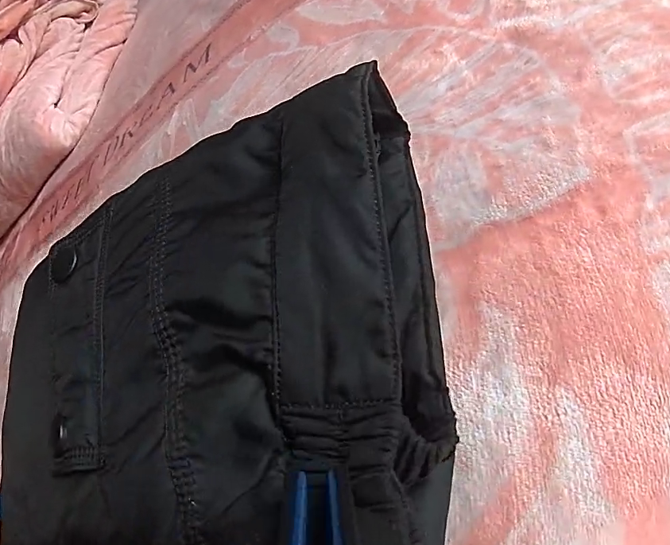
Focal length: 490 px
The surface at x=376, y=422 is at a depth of 0.121 meters.
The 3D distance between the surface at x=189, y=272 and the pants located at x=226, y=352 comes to 0.032 meters.
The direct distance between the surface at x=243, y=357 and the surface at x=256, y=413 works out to 0.017 meters.
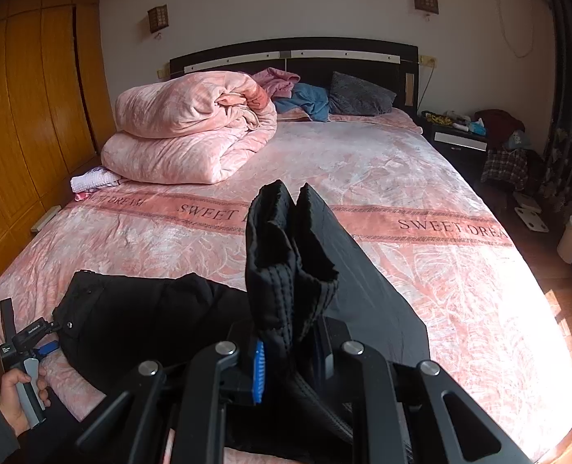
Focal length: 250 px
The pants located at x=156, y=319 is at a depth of 0.354 meters.
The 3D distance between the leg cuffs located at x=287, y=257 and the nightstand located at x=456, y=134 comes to 1.875 meters.
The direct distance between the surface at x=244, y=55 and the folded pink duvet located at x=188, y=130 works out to 1.323 meters.
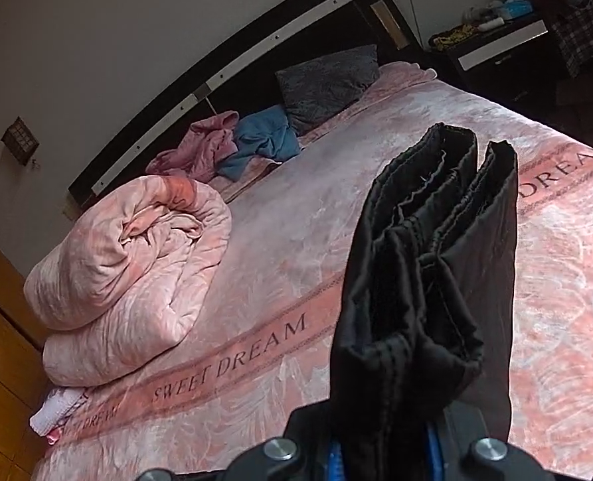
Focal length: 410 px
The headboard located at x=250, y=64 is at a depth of 1.867 meters.
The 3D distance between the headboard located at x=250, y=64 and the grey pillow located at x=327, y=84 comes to 0.461 meters.
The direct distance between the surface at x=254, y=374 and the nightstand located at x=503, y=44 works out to 1.627 meters.
